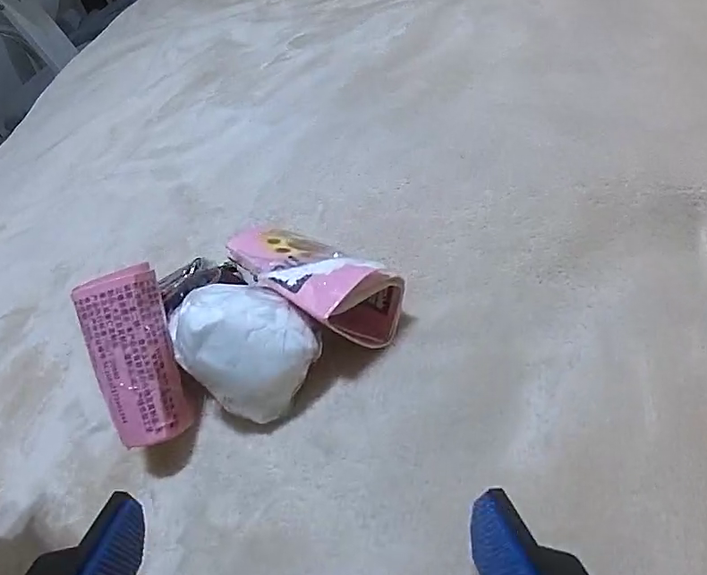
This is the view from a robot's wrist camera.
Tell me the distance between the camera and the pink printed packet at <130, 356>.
7.0 inches
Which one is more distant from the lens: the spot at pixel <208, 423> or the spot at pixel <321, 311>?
the spot at pixel <208, 423>
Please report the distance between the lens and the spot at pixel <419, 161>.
10.1 inches
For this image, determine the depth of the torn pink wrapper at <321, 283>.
7.0 inches
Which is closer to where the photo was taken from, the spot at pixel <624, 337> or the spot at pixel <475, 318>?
the spot at pixel <624, 337>
